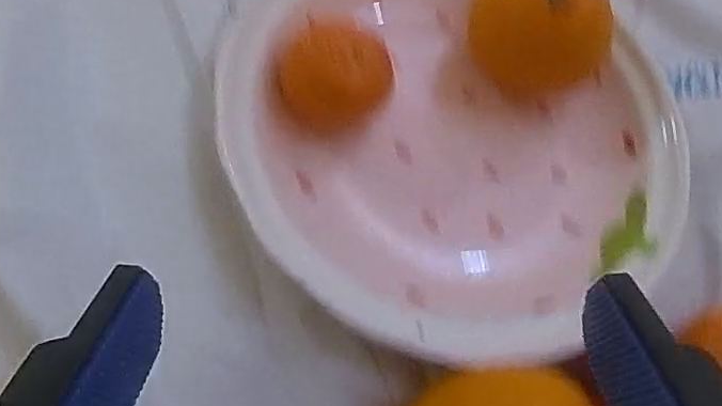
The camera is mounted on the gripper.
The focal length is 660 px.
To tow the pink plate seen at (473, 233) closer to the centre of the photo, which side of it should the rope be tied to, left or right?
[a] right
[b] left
[b]
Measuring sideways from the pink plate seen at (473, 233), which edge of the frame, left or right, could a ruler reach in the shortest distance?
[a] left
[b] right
[b]
